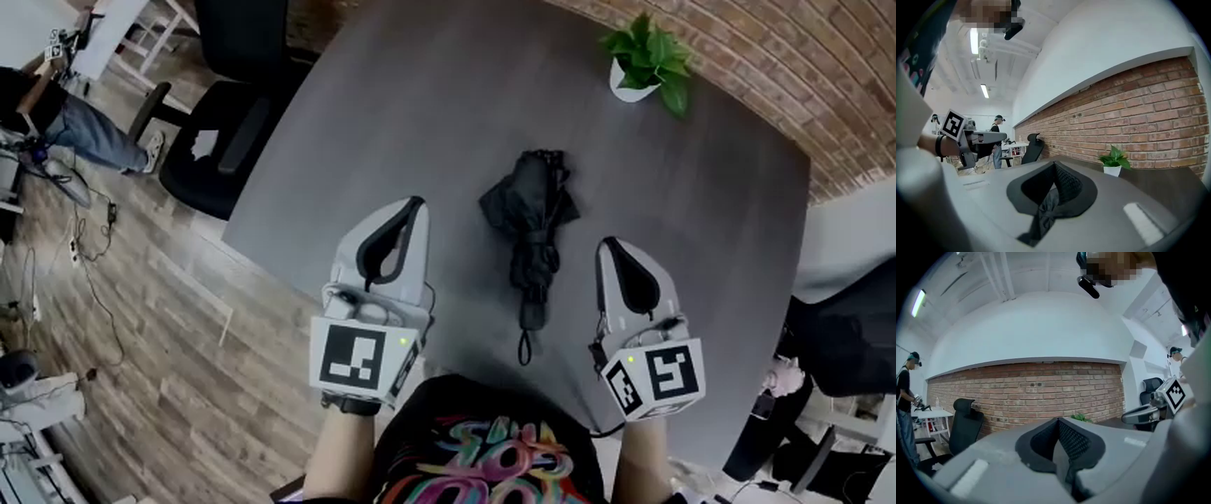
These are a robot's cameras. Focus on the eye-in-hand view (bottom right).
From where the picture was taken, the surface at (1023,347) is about 0.63 m away.
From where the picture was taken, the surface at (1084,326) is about 0.74 m away.
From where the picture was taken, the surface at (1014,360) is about 0.64 m away.
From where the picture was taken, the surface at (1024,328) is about 0.68 m away.
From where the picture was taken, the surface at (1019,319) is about 0.71 m away.
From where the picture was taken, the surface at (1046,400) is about 0.67 m away.
